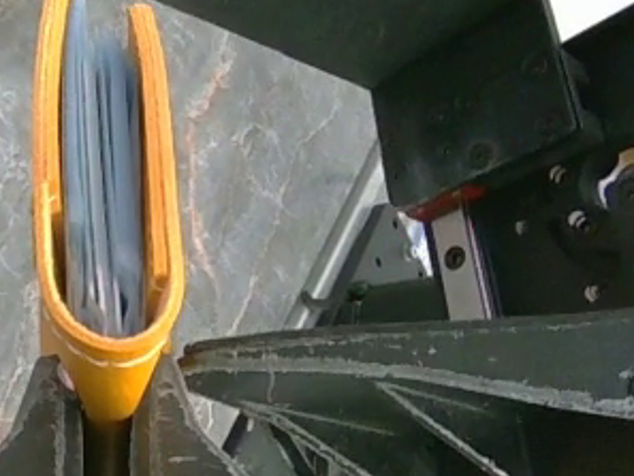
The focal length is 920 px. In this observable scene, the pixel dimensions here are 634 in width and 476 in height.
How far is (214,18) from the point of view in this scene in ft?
0.71

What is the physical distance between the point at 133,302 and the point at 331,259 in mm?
426

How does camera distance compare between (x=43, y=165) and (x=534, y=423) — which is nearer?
(x=43, y=165)

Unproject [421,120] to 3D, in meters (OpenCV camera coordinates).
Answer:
(0.025, -0.029, 0.242)

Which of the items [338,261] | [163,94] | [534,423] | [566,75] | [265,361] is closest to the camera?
[163,94]

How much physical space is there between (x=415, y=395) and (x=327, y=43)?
0.319 ft

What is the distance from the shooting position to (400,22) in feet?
0.75

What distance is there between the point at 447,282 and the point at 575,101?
0.05 m

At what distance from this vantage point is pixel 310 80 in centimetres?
56.3

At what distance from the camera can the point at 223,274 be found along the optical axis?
0.44 m

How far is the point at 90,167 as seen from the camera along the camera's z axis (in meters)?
0.12

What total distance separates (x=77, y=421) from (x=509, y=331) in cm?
8.2

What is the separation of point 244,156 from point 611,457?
0.32 metres

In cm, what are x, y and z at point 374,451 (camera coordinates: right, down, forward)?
(1.1, 4.3, 19.2)

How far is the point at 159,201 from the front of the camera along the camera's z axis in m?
0.12

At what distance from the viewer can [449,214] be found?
0.781 ft

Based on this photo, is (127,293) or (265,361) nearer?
(127,293)

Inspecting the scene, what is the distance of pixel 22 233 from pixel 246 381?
201 mm

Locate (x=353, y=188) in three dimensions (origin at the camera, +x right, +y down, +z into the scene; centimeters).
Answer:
(1.9, -3.0, 58.3)

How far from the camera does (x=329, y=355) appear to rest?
160 millimetres

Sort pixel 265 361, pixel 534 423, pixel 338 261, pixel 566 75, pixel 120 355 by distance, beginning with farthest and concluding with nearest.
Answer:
pixel 338 261 > pixel 566 75 > pixel 534 423 > pixel 265 361 > pixel 120 355

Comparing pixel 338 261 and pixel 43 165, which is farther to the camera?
pixel 338 261

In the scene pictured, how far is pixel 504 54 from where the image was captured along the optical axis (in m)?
0.23
